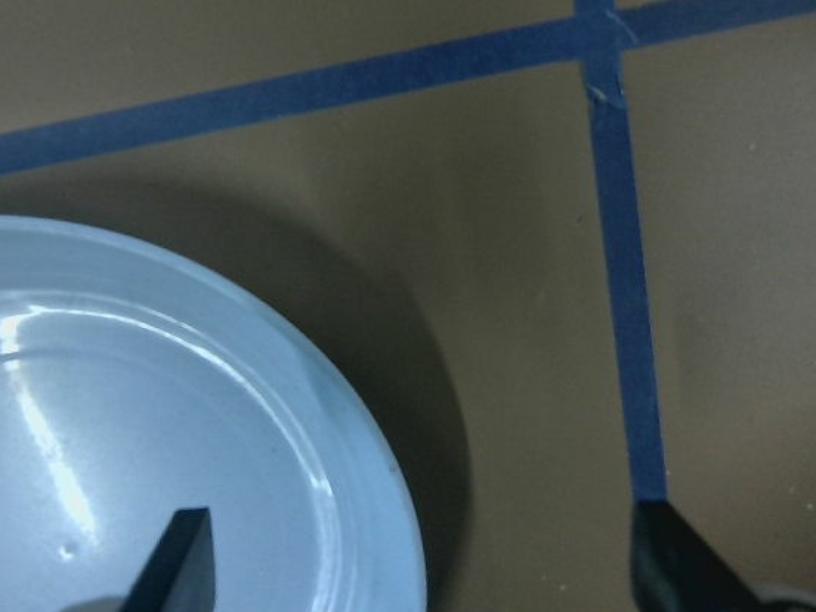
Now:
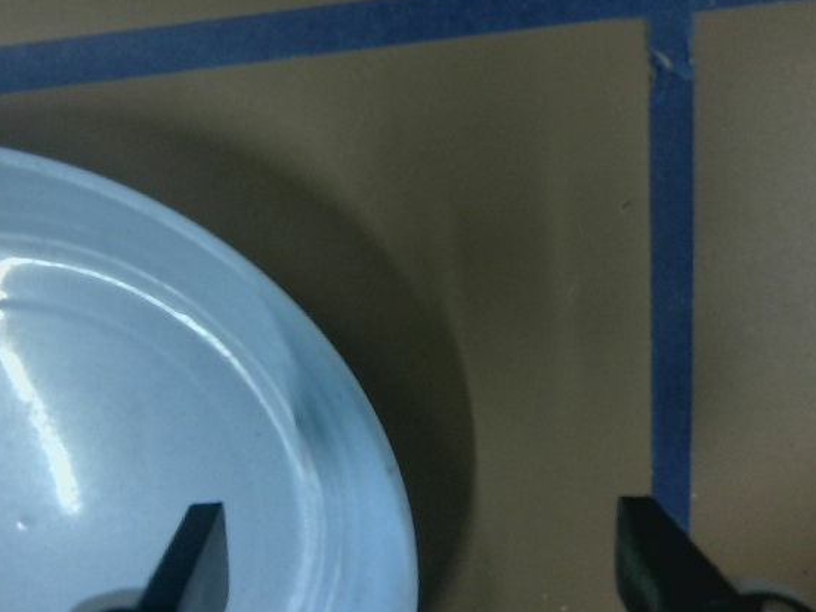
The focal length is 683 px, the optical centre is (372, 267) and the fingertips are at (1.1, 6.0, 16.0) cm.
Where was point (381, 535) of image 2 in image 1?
[389, 531]
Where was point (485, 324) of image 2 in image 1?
[466, 333]
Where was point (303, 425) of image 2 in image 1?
[314, 438]
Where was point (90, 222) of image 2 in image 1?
[115, 274]
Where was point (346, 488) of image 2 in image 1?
[356, 492]
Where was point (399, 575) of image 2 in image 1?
[409, 566]
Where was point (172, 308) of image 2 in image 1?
[189, 343]
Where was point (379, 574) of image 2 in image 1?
[391, 567]
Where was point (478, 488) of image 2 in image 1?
[473, 481]
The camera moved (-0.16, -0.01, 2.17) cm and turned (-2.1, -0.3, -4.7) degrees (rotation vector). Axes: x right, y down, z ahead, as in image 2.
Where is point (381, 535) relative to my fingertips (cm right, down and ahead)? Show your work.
Match in image 1: (389, 531)
Lens distortion: small
With the camera's turn undone = (389, 531) rotated by (2.1, 0.3, 4.7) degrees = (372, 503)
Parallax in y = 503 - 535 = -32 px
Pixels from centre = 503 - 267 = 236 px
Depth = (focal length × move down - pixels from centre × move ahead) / parallax = (683 × (-0.01) - 236 × 2.17) / (-32) = (-6.83 - 512.12) / (-32) = -518.95 / (-32) = 16.2 cm
Right of the camera = (x - centre x) × depth / focal length = (381 - 372) × 16.2 / 683 = 0.2 cm
Down from the camera = (y - centre y) × depth / focal length = (535 - 267) × 16.2 / 683 = 6.4 cm
From the fingertips = (right, down, depth) - fingertips = (0.2, 6.4, 16.2) - (1.1, 6.0, 16.0) = (-0.9, 0.4, 0.2) cm
Between the fingers? yes
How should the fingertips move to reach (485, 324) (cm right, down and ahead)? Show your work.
Match in image 1: (466, 333)
Lens distortion: small
With the camera's turn undone = (466, 333) rotated by (2.1, 0.3, 4.7) degrees = (465, 315)
Parallax in x = 465 - 485 = -20 px
Pixels from centre = 465 - 372 = 93 px
Depth = (focal length × move right - pixels from centre × move ahead) / parallax = (683 × (-0.16) - 93 × 2.17) / (-20) = (-109.28 - 201.81) / (-20) = -311.09 / (-20) = 15.6 cm
Right of the camera = (x - centre x) × depth / focal length = (485 - 372) × 15.6 / 683 = 2.6 cm
Down from the camera = (y - centre y) × depth / focal length = (324 - 267) × 15.6 / 683 = 1.3 cm
From the fingertips = (right, down, depth) - fingertips = (2.6, 1.3, 15.6) - (1.1, 6.0, 16.0) = (1.5, -4.7, -0.4) cm
Between the fingers? no
